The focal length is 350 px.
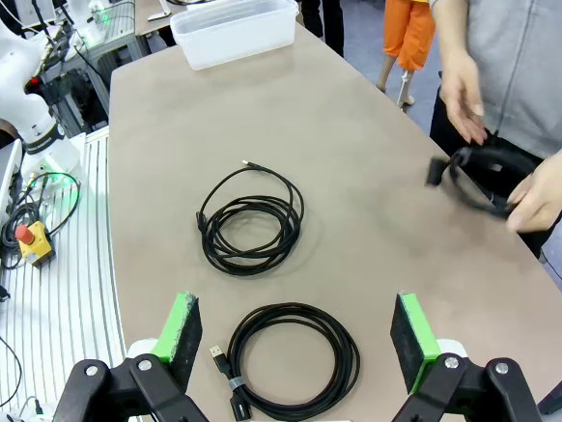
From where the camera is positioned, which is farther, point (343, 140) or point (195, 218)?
point (343, 140)

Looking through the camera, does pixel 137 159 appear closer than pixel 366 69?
Yes

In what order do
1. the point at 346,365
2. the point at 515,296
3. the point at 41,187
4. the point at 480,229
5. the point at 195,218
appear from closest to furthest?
the point at 346,365 → the point at 515,296 → the point at 480,229 → the point at 195,218 → the point at 41,187

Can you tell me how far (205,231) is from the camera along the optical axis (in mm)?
516

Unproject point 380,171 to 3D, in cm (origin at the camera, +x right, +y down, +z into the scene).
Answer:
(16.8, -6.7, 57.0)

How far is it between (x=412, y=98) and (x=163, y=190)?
1954mm

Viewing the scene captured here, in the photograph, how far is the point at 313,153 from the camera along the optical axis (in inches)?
24.19

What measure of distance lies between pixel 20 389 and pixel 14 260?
357 mm

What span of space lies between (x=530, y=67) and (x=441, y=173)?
0.254 meters

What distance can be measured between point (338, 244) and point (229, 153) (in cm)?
27.7

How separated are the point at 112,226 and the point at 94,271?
0.199 meters

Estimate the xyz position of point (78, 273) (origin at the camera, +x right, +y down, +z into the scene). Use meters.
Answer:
(-0.455, 0.141, 0.688)

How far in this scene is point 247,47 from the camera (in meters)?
0.844

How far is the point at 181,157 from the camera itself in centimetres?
64.8

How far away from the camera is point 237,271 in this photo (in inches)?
18.69

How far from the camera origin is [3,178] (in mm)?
847

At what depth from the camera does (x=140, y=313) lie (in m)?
0.458

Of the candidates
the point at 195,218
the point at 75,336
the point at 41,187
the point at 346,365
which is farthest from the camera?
the point at 41,187

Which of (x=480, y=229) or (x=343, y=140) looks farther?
(x=343, y=140)

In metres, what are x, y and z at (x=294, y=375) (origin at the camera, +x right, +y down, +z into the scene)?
(0.015, 0.197, 0.389)

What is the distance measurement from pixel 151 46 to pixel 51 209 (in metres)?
2.401

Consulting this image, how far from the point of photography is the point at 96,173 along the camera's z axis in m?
0.890

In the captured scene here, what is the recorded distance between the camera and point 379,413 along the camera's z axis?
34.5 centimetres
